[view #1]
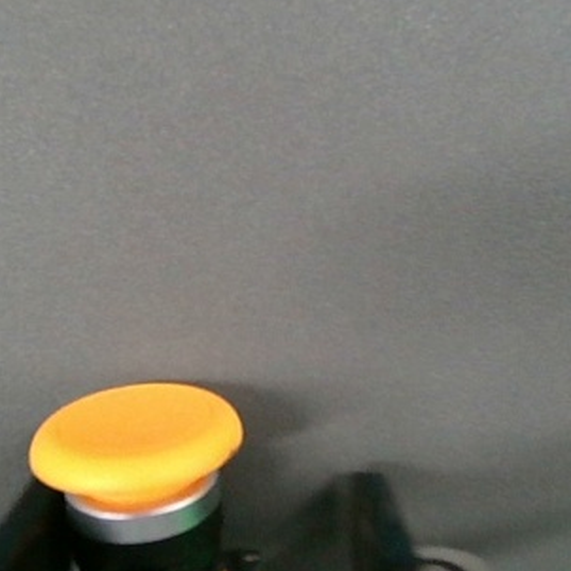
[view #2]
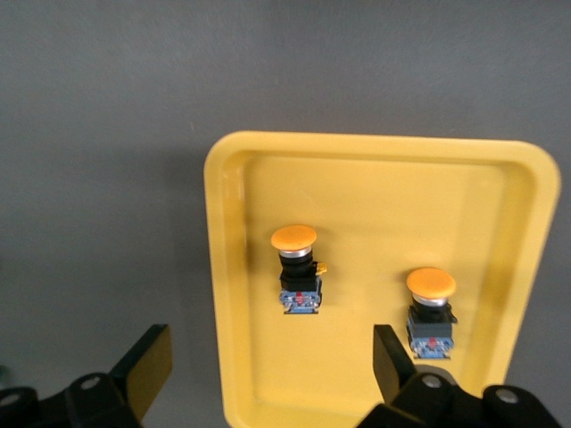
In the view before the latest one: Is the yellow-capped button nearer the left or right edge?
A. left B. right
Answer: A
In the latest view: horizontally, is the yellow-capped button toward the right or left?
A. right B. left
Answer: A
